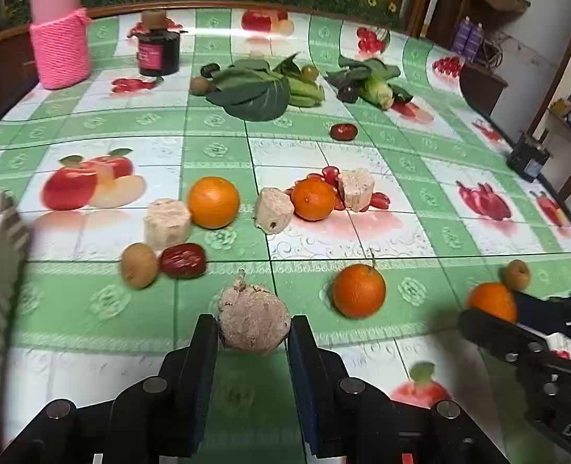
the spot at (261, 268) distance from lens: 198 millimetres.
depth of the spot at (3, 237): 125 millimetres.
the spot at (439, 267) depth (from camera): 230 millimetres.
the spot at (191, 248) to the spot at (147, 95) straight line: 250 millimetres.
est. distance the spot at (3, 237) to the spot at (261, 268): 156 millimetres.
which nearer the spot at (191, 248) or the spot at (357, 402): The spot at (357, 402).
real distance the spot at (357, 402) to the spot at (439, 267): 188 millimetres.
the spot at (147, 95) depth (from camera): 327 millimetres.
